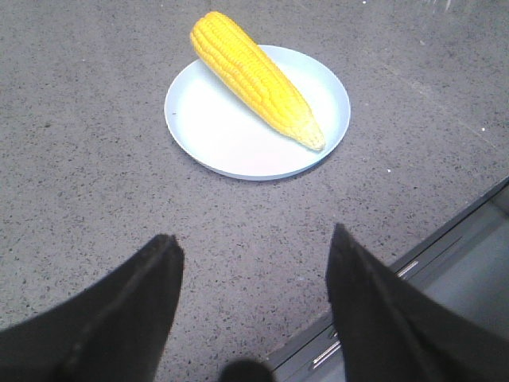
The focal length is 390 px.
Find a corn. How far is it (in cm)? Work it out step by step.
Location: (221, 44)
Endpoints: (198, 20), (322, 147)
Span in the image = √((322 − 198)² + (147 − 20)²) = 177 px
Physical span ≈ 17.9 cm
Depth = focal length × physical span / span in the image = 390 × 17.9 / 177 = 39.4 cm
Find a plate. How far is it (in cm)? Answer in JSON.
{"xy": [216, 129], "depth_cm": 38.8}
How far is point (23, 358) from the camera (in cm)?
6.1
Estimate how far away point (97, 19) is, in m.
0.51
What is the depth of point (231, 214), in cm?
33.5
